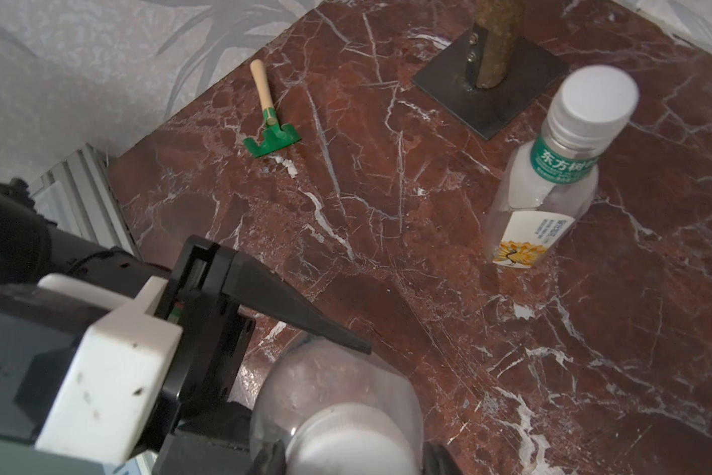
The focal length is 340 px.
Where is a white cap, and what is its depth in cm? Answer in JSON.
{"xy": [595, 101], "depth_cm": 19.1}
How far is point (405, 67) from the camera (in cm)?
49.1
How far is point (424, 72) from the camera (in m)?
0.476
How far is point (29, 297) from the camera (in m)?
0.088
